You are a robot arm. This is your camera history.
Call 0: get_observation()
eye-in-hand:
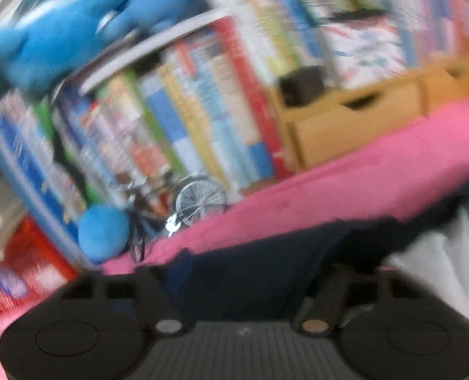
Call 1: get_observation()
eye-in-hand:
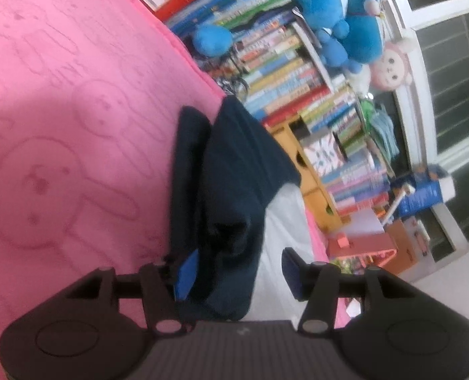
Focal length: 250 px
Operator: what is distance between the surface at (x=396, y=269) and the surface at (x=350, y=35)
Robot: About 73.1 cm
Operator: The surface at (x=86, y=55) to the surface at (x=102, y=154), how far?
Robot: About 11.2 cm
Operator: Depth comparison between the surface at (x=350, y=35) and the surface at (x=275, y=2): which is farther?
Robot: The surface at (x=350, y=35)
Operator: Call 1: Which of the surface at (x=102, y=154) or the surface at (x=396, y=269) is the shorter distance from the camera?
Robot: The surface at (x=102, y=154)
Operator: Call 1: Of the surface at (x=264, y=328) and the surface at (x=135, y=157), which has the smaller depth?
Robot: The surface at (x=264, y=328)
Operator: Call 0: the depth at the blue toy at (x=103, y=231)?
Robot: About 28.0 cm
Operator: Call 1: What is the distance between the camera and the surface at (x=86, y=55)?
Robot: About 18.0 cm
